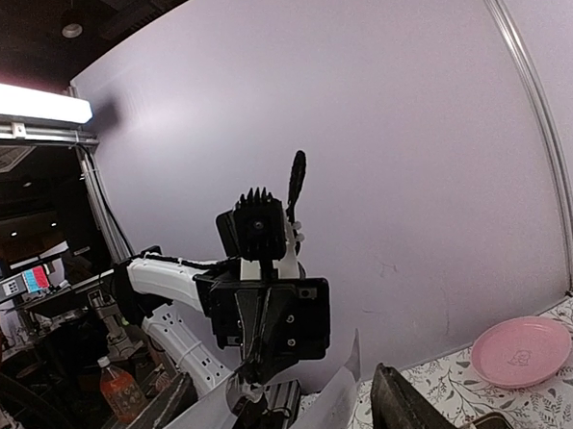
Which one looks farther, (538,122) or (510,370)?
(538,122)

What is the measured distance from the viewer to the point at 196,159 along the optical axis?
2.233ft

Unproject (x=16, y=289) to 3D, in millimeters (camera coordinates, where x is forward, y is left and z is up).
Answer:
(2828, 3106, -853)

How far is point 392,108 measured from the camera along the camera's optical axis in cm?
60.6

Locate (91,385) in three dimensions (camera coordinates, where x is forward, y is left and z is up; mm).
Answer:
(2473, 1876, -1641)

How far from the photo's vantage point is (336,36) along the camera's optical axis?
1.968 ft

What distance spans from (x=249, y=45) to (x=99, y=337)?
11.386 feet

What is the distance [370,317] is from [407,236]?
0.194 m

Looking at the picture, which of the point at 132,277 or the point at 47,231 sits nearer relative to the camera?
the point at 132,277

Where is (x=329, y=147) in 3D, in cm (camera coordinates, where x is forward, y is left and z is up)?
(63.7, -8.6, 13.2)

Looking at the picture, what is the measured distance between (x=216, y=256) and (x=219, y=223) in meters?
0.363

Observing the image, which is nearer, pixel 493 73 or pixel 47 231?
pixel 493 73

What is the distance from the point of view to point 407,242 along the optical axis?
63.9cm

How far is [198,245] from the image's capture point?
27.84 inches

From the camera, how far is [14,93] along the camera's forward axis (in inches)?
16.79

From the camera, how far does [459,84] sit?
0.576 m

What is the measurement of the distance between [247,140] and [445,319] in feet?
1.900

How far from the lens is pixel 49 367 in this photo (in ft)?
7.875

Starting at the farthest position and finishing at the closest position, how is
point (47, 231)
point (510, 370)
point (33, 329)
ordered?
point (47, 231), point (33, 329), point (510, 370)

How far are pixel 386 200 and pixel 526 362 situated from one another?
419 millimetres

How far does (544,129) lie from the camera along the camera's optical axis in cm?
54.5

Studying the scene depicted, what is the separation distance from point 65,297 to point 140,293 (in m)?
0.535

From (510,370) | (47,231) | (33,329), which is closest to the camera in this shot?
(510,370)
